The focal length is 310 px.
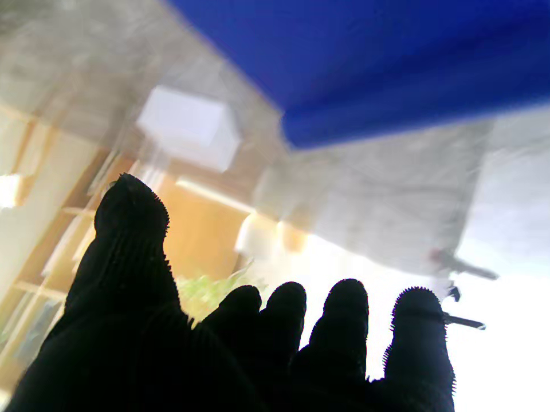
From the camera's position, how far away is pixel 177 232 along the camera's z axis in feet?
1.538

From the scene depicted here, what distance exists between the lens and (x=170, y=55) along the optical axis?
0.570 ft

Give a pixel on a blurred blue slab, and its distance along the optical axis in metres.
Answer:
[386,68], 0.121 metres

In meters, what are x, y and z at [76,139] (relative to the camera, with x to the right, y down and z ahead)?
(-0.308, -0.104, 0.459)

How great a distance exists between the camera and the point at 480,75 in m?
0.094

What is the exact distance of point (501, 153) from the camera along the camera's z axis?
0.536ft

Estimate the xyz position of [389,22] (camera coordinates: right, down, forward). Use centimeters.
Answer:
(3.6, -5.8, 10.2)

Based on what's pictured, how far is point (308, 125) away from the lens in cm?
15.4

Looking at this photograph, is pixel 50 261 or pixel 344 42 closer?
pixel 344 42

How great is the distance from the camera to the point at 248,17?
122mm

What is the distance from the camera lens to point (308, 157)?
9.65 inches

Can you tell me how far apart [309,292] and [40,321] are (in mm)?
383

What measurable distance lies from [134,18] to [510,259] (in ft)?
1.223

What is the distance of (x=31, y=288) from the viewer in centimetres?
37.0

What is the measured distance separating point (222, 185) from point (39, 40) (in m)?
0.263

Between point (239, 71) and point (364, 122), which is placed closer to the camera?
point (364, 122)

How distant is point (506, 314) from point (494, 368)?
9.7 cm

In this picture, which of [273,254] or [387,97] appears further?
[273,254]
